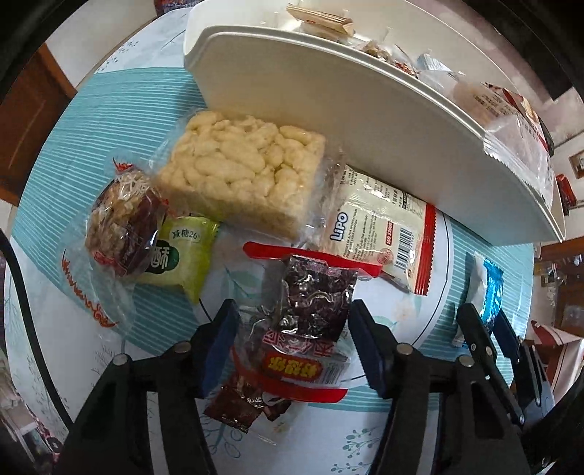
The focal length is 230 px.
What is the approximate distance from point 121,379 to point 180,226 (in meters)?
0.083

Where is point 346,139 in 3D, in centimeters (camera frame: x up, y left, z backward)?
(6.0, -3.1, -11.1)

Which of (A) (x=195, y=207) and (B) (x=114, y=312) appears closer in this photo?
(B) (x=114, y=312)

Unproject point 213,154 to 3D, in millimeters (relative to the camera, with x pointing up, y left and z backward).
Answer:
(47, 39, -102)

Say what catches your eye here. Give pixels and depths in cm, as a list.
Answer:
- small dark sachet [240,401]: 10.6 cm
- Lipo packet [379,226]: 12.6 cm
- white snack bin [350,109]: 8.8 cm
- green packet [179,256]: 10.8 cm
- puffed rice cake [245,172]: 10.0 cm

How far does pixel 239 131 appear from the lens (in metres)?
0.108

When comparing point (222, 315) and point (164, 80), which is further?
point (164, 80)

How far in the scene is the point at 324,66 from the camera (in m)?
0.067

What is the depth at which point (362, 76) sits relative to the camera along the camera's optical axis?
0.066 m

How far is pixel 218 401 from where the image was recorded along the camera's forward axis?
4.17 inches

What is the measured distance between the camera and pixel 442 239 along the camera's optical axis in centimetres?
14.8

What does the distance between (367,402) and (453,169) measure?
0.158 m

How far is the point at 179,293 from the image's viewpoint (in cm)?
12.0

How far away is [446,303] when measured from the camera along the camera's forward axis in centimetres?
14.1

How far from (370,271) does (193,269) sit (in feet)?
0.313

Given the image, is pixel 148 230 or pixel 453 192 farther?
pixel 453 192

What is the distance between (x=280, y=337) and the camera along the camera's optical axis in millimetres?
105
